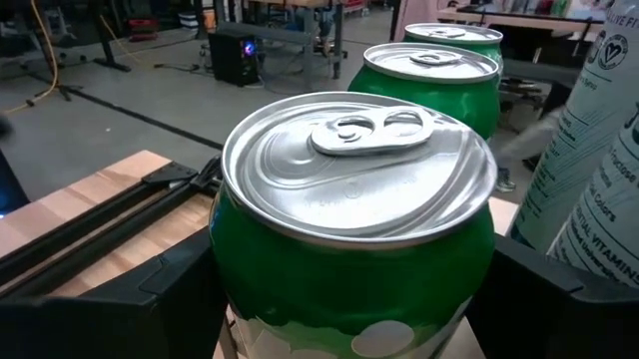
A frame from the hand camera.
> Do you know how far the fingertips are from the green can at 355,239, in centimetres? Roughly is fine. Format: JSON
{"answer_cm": 6}
